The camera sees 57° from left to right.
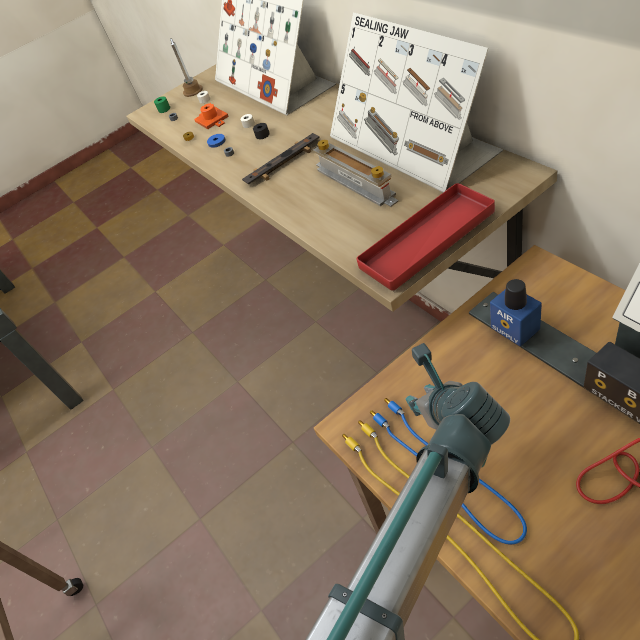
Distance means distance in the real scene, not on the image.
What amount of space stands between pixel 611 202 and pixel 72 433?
6.493 ft

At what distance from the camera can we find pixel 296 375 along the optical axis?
7.143ft

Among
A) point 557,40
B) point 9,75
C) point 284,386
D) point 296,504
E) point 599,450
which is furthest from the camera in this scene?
point 9,75

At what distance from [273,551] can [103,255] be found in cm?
183.4

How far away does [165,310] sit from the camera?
2.582 metres

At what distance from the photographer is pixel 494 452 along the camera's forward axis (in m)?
1.030

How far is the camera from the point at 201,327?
2.460 metres

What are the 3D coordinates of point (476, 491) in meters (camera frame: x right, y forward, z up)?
(0.263, 0.993, -0.289)

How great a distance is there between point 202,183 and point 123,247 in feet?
1.822

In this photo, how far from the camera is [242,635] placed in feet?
5.354

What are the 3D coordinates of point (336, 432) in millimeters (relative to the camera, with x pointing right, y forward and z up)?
(32, 1131, -216)

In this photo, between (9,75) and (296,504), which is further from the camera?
(9,75)

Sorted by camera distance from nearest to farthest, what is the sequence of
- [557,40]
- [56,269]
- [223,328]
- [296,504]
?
[557,40] → [296,504] → [223,328] → [56,269]

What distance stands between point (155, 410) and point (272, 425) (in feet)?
1.597

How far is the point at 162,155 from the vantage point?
3.477 m

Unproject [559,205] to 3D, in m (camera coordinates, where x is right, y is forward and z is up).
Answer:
(0.548, 1.350, 0.262)

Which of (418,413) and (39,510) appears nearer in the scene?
(418,413)

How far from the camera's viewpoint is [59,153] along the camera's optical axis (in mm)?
3536

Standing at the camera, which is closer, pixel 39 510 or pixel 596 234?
pixel 596 234

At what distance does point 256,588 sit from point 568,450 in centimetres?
108.3

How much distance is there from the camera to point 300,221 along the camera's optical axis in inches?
54.48

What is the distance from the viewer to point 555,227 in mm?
1404

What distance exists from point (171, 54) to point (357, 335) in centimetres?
162.3
